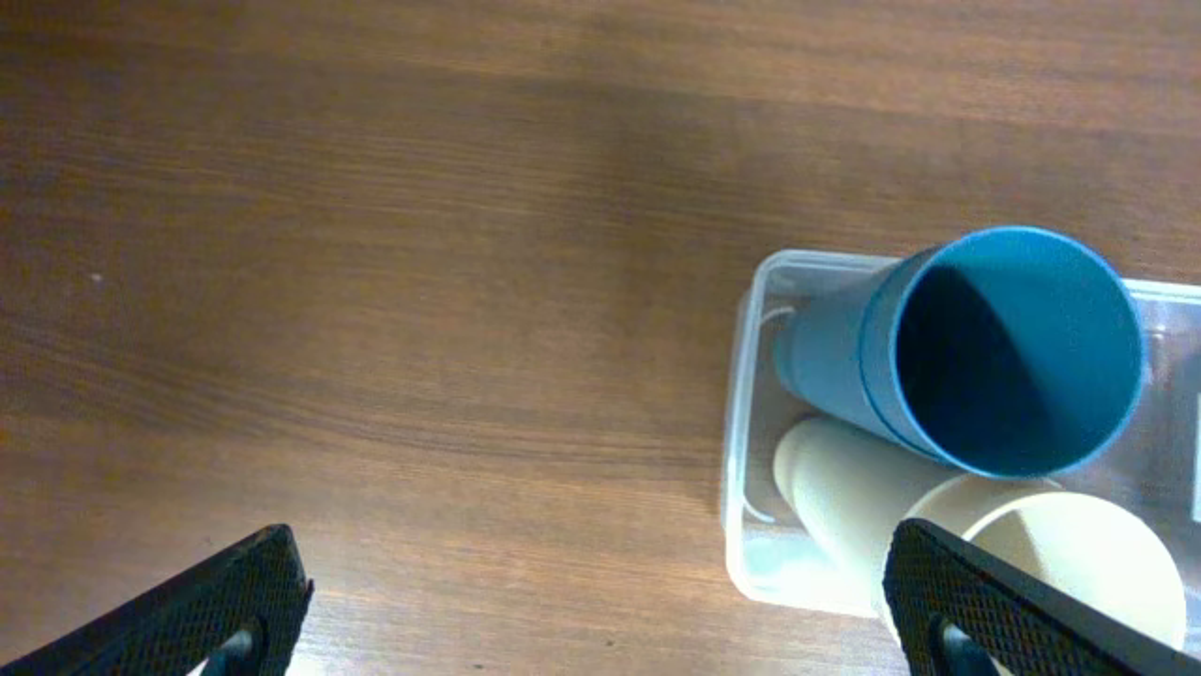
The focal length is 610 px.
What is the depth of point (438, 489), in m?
0.42
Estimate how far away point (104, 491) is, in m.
0.42
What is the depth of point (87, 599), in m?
0.42
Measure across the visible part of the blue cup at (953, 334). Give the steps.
Actual size: about 8.7 cm
Edges: (925, 253), (1005, 477)
Apparent size = sqrt((1005 - 925)^2 + (477 - 253)^2) = 238 px
